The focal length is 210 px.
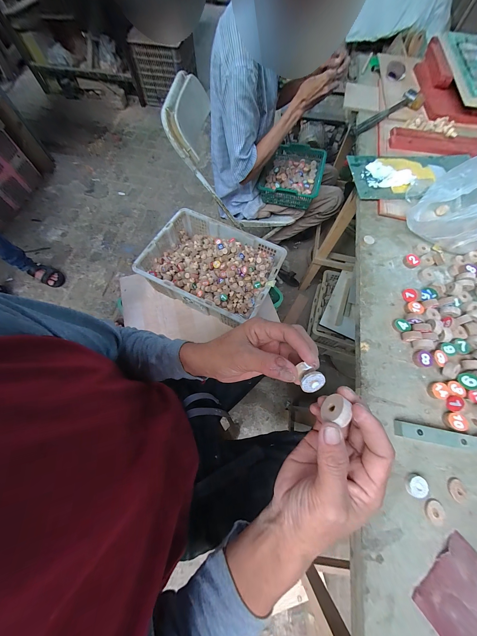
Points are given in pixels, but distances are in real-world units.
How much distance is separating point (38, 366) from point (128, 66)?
2794 mm

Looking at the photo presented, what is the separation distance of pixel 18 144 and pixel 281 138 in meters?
1.705

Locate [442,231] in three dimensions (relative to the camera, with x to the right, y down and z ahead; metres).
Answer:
(0.395, -0.167, 0.407)

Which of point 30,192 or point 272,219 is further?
point 30,192

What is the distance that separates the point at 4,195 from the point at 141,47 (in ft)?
4.762

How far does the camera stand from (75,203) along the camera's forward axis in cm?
144.0

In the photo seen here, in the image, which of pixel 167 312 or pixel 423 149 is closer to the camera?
pixel 423 149

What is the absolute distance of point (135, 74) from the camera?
1.818m

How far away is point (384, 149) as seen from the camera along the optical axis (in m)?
0.531

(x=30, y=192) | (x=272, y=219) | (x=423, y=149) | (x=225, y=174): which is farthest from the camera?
(x=30, y=192)

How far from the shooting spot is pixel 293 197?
81.3cm

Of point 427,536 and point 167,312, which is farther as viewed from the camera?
point 167,312

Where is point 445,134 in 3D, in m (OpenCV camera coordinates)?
(0.525, -0.464, 0.532)

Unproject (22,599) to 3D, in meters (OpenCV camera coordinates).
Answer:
(-0.114, 0.148, 0.110)

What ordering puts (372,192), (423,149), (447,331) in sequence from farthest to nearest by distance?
(423,149) → (372,192) → (447,331)

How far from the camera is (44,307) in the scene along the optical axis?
0.248 m

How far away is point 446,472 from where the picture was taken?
11.57 inches

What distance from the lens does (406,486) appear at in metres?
0.285

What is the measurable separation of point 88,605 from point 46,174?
2.236 meters

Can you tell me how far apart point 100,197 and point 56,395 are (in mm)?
1861

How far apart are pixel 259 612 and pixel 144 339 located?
0.337 metres

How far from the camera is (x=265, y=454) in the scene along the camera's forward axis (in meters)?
0.388

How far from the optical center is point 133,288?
0.888 metres
